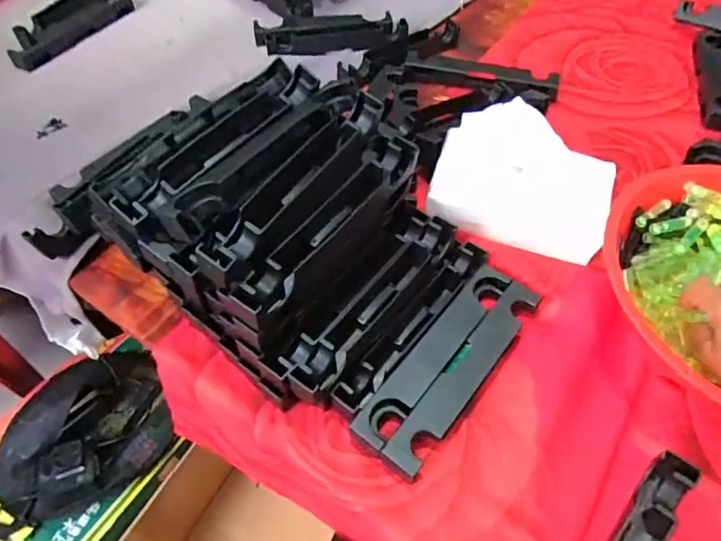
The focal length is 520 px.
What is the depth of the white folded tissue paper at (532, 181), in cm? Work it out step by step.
Opposite edges: (442, 147), (611, 203)
Physical size ≈ 16.6 cm
Size in the image = sqrt((611 - 442)^2 + (203 - 147)^2) = 178 px
Distance = focal length * physical size / size in the image = 520 * 16.6 / 178 = 48.5 cm
